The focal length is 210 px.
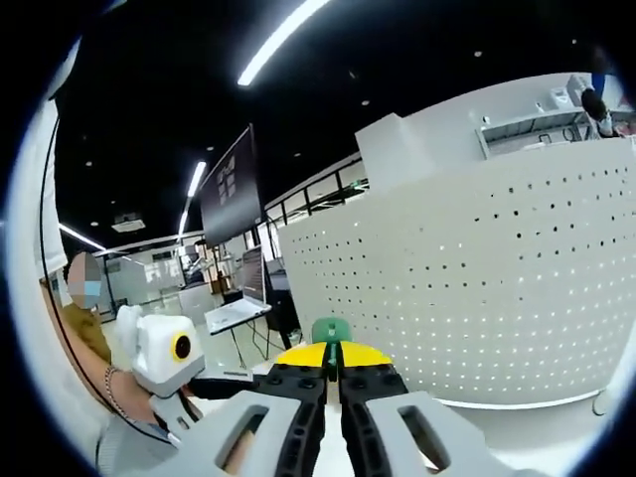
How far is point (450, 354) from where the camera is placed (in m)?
0.243

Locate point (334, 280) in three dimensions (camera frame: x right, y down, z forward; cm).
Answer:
(0.9, 6.8, 39.1)

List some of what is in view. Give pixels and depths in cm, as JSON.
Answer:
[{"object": "laptop", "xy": [237, 312], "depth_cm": 78.4}, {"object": "dark hanging screen", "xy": [228, 185], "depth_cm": 74.7}]

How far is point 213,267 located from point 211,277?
0.785 ft

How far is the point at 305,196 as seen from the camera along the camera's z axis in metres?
4.566

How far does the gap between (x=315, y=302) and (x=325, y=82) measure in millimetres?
2410

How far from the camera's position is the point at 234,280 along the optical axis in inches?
162.56

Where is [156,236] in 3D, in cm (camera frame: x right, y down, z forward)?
(-471.6, -23.1, 429.8)

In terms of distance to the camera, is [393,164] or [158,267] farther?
[158,267]

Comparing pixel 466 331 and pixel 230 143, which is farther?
pixel 230 143

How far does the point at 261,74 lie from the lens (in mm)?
1515

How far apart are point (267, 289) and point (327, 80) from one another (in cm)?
227.5

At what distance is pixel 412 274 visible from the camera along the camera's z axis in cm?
27.6

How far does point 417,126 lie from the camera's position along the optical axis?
7.642 ft

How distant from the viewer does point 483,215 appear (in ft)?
0.638

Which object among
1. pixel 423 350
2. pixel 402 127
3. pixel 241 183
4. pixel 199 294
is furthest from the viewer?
pixel 199 294

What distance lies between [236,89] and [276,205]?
3.640 meters

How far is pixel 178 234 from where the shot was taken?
4.550 metres
